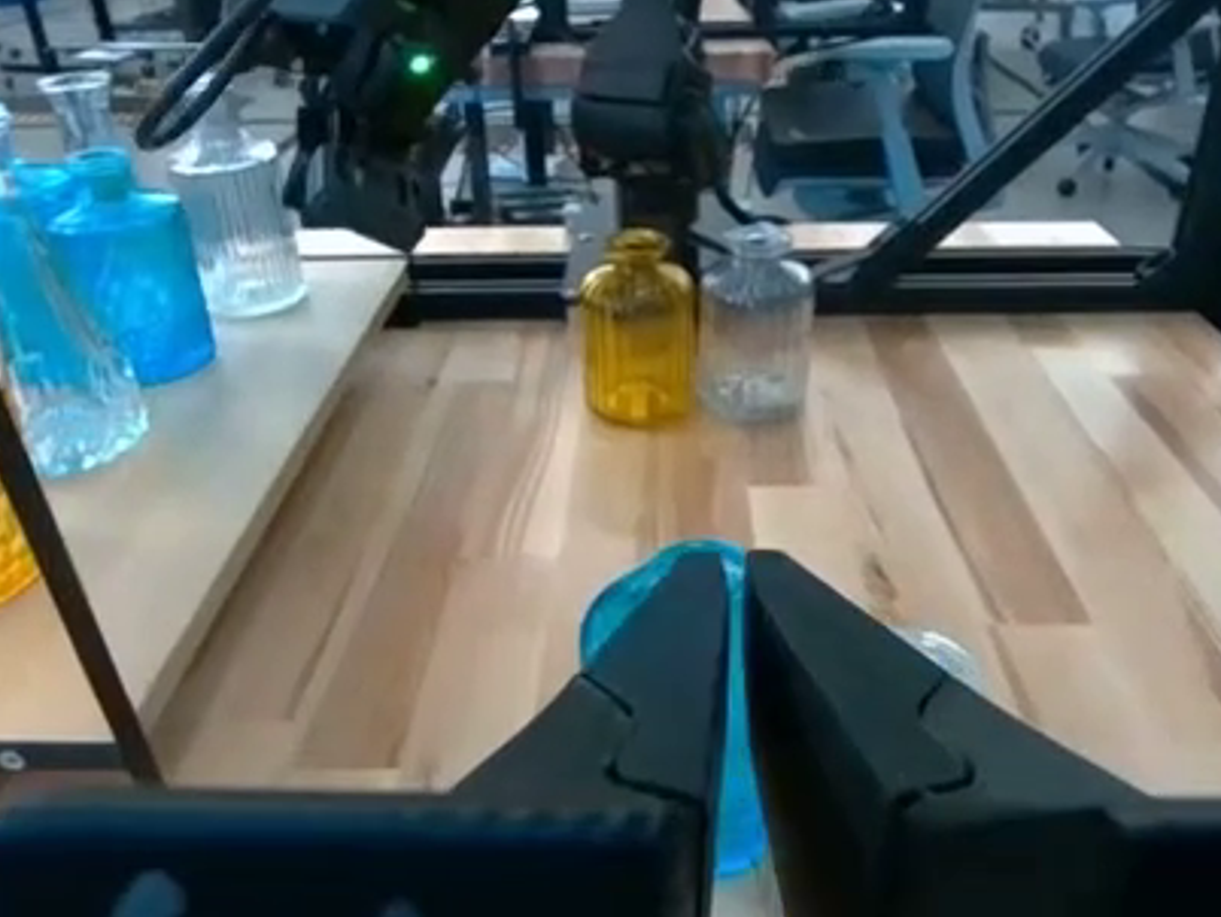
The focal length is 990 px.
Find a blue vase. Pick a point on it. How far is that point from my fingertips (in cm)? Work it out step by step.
Where the fingertips would meet: at (744, 599), depth ≈ 11.0 cm
Blue vase: at (116, 238), depth ≈ 46.5 cm
Ahead = object depth - fingertip depth = 46.5 - 11.0 = 35.5 cm
Right of the fingertips ≈ -26.5 cm
Down from the fingertips ≈ -10.9 cm
Total distance = √(ahead² + right² + down²) = √(35.5² + (-26.5)² + (-10.9)²) = 45.6 cm
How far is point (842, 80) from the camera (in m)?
2.130
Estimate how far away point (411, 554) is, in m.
0.447
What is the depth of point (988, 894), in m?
0.049
